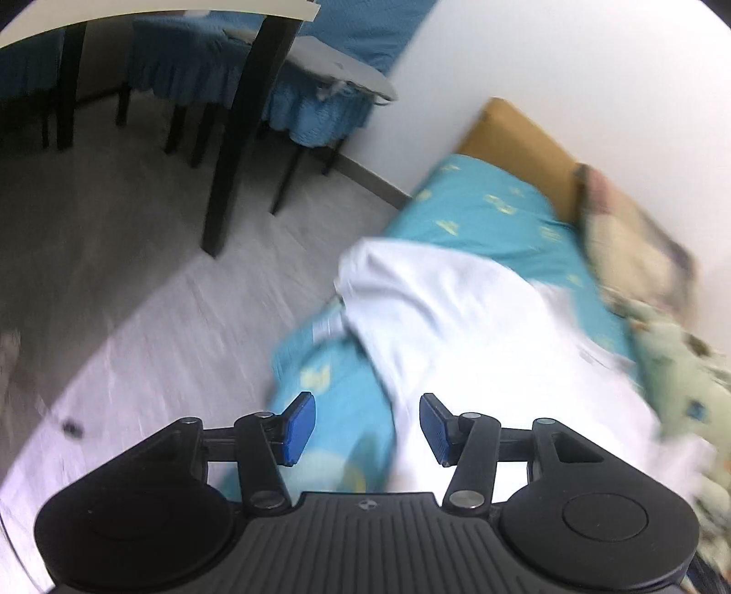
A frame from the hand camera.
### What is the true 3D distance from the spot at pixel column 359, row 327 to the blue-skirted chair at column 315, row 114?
0.638 m

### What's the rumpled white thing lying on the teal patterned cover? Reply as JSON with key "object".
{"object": "white cloth"}

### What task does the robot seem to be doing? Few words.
probably handling or folding the white cloth

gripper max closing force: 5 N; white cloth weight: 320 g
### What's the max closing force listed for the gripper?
5 N

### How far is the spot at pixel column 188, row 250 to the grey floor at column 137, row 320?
Straight line: 0.233 m.

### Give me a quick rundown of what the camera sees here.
A black gripper with blue fingertips is at the bottom of the frame, in front of a bed or couch with a teal patterned cover and a rumpled white cloth on top. Grey flooring runs along the left, with dark furniture legs and blue-draped seating at the top. Cushions and a plaid fabric sit along the right side.

